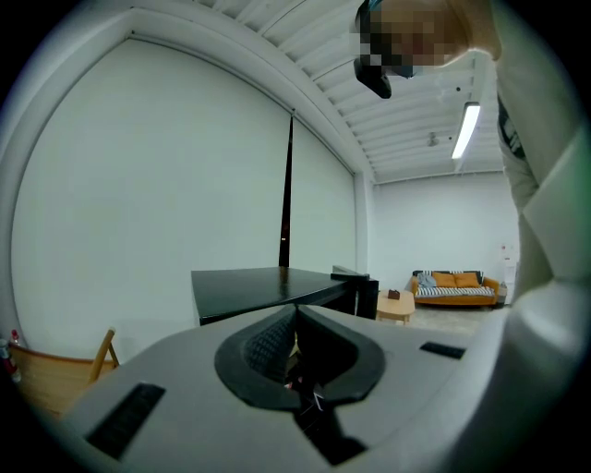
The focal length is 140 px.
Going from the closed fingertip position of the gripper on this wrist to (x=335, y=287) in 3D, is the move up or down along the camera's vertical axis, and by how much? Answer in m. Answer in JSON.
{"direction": "down", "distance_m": 0.065}

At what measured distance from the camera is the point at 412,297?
62.29 inches

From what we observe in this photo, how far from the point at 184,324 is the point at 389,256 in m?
3.788

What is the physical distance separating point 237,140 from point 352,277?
1.099 m

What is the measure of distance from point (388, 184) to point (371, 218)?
1.251 m

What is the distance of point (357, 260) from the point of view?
2507 millimetres

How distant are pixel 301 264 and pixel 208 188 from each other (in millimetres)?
981

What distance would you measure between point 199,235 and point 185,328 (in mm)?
549

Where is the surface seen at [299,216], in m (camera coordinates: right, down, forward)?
(0.032, -0.187, 1.293)

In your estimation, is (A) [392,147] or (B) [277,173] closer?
(B) [277,173]

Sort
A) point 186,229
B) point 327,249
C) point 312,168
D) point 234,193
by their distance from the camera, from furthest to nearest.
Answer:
point 327,249 → point 312,168 → point 234,193 → point 186,229

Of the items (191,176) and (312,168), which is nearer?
(191,176)

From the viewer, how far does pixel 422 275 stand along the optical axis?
2.375 meters

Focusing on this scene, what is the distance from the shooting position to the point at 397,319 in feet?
4.056

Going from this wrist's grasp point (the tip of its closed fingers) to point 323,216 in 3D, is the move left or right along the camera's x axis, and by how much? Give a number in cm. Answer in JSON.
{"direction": "right", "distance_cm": 31.9}

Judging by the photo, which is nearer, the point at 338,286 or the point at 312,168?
the point at 338,286

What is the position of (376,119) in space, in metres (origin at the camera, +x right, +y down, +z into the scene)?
(1.181, -1.729, 1.530)

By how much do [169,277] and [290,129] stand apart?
5.314ft

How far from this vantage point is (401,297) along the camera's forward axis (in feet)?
5.429

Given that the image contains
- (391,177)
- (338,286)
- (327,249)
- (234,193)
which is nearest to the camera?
(338,286)

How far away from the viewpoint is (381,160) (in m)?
2.519

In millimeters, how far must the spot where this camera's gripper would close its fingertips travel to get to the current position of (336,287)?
224

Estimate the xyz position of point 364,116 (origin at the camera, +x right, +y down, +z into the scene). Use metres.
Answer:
(0.983, -1.732, 1.528)

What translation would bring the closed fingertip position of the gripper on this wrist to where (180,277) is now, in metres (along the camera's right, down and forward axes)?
(-0.620, 0.165, 0.490)

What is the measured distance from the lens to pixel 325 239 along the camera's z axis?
1.652 m

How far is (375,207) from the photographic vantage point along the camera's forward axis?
3197mm

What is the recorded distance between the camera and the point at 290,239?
47.11 inches
